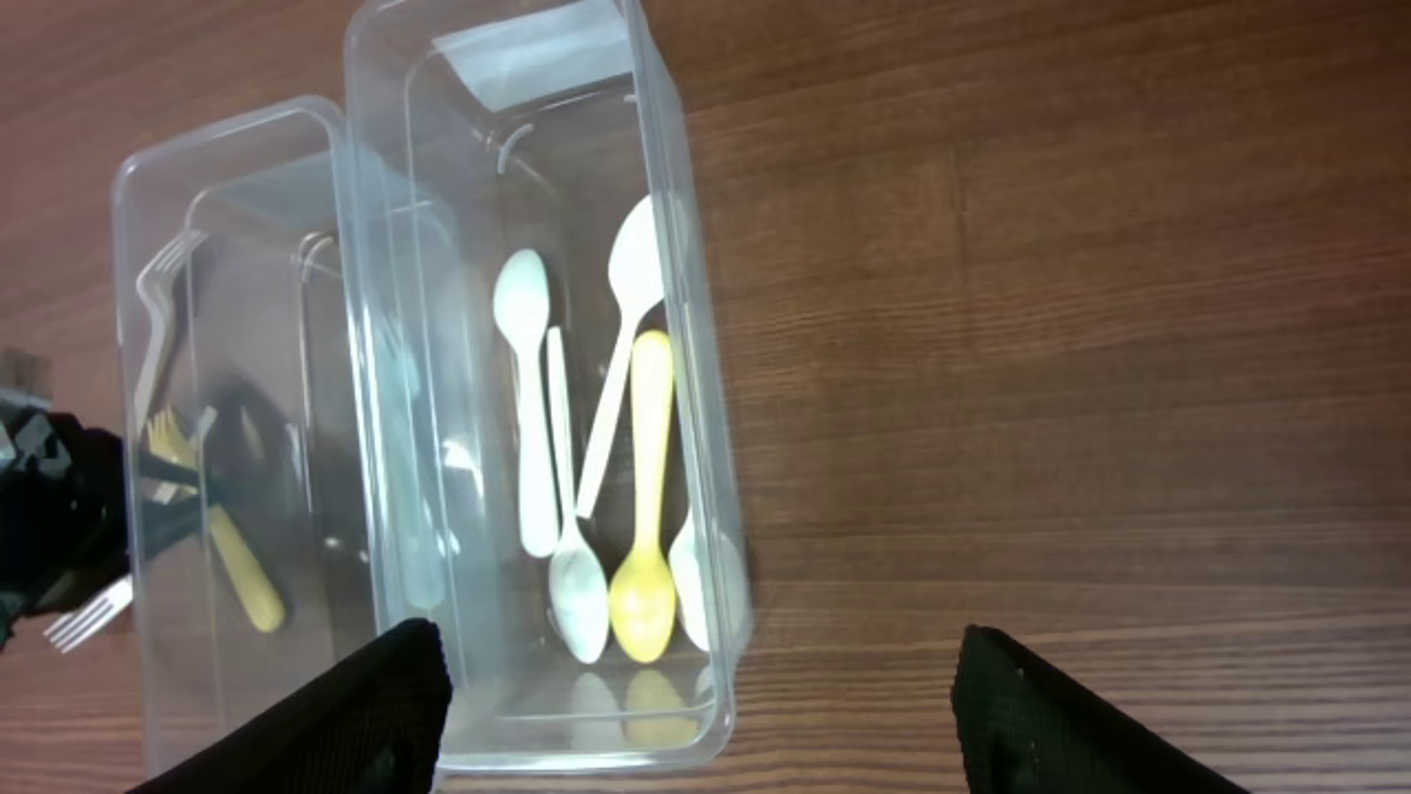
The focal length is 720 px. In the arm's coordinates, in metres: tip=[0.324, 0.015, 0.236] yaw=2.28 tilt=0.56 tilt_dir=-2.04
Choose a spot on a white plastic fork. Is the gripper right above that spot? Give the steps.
White plastic fork: at (159, 274)
Spot straight below the gripper: (823, 511)
Gap right in the picture: about -0.318 m
Gap up in the picture: about 0.113 m
Picture right, in the arm's axes = (cos(yaw), sin(yaw)) = (cos(2.28), sin(2.28)) = (-0.651, 0.759)
Picture up, in the arm's axes = (-sin(yaw), cos(yaw)) = (-0.759, -0.651)
Move = gap right * picture right + gap up * picture up = -0.318 * (-0.651, 0.759) + 0.113 * (-0.759, -0.651) = (0.121, -0.315) m
Goal = tip + move = (0.324, 0.015) + (0.121, -0.315) = (0.445, -0.300) m
Length of the move = sqrt(0.121^2 + (-0.315)^2) = 0.337 m
Lined up (within 0.02 m)? 0.337 >= 0.02, so no
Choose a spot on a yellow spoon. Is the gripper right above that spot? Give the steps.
Yellow spoon: at (644, 592)
Spot straight below the gripper: (823, 511)
Gap right in the picture: about -0.084 m
Gap up in the picture: about -0.039 m
Picture right, in the arm's axes = (cos(yaw), sin(yaw)) = (cos(2.28), sin(2.28)) = (-0.651, 0.759)
Picture up, in the arm's axes = (-sin(yaw), cos(yaw)) = (-0.759, -0.651)
Move = gap right * picture right + gap up * picture up = -0.084 * (-0.651, 0.759) + (-0.039) * (-0.759, -0.651) = (0.084, -0.038) m
Goal = tip + move = (0.324, 0.015) + (0.084, -0.038) = (0.408, -0.023) m
Length of the move = sqrt(0.084^2 + (-0.038)^2) = 0.092 m
Lined up (within 0.02 m)? 0.092 >= 0.02, so no
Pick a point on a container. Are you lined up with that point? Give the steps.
Container: at (501, 146)
Spot straight below the gripper: (823, 511)
Gap right in the picture: about -0.174 m
Gap up in the picture: about 0.194 m
Picture right, in the arm's axes = (cos(yaw), sin(yaw)) = (cos(2.28), sin(2.28)) = (-0.651, 0.759)
Picture up, in the arm's axes = (-sin(yaw), cos(yaw)) = (-0.759, -0.651)
Move = gap right * picture right + gap up * picture up = -0.174 * (-0.651, 0.759) + 0.194 * (-0.759, -0.651) = (-0.034, -0.258) m
Goal = tip + move = (0.324, 0.015) + (-0.034, -0.258) = (0.290, -0.243) m
Length of the move = sqrt((-0.034)^2 + (-0.258)^2) = 0.260 m
Lined up (within 0.02 m)? 0.260 >= 0.02, so no
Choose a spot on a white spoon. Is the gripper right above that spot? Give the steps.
White spoon: at (521, 287)
Spot straight below the gripper: (823, 511)
Gap right in the picture: about -0.155 m
Gap up in the picture: about 0.112 m
Picture right, in the arm's axes = (cos(yaw), sin(yaw)) = (cos(2.28), sin(2.28)) = (-0.651, 0.759)
Picture up, in the arm's axes = (-sin(yaw), cos(yaw)) = (-0.759, -0.651)
Move = gap right * picture right + gap up * picture up = -0.155 * (-0.651, 0.759) + 0.112 * (-0.759, -0.651) = (0.016, -0.191) m
Goal = tip + move = (0.324, 0.015) + (0.016, -0.191) = (0.340, -0.176) m
Length of the move = sqrt(0.016^2 + (-0.191)^2) = 0.192 m
Lined up (within 0.02 m)? 0.192 >= 0.02, so no
